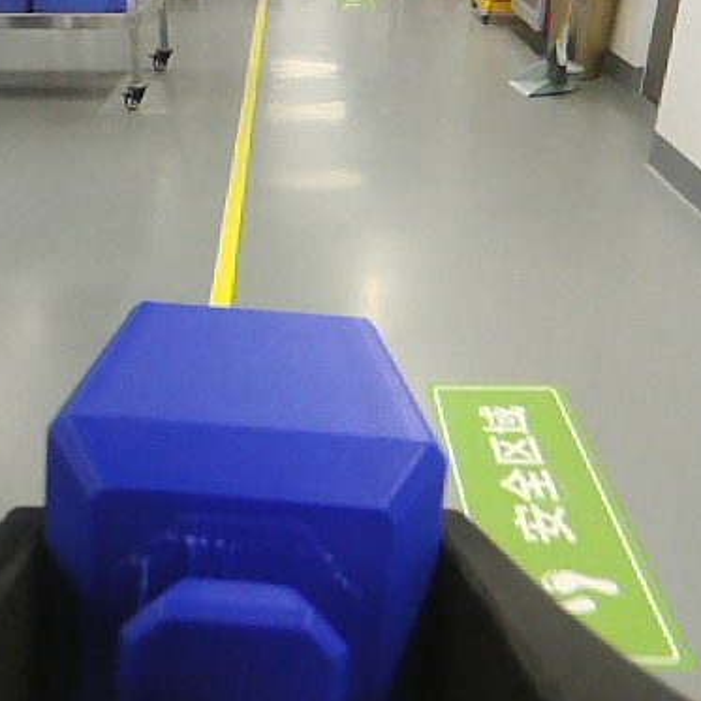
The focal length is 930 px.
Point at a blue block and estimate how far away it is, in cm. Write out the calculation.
Location: (243, 453)
Opposite edges: (49, 541), (431, 570)
Size in pixels = √((431 - 49)² + (570 - 541)²) = 383 px
True size ≈ 4.4 cm
Depth = focal length × true size / size in pixels = 930 × 4.4 / 383 = 10.7 cm
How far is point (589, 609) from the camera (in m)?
1.461
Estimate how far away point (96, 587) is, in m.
0.102
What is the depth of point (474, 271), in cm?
255.3
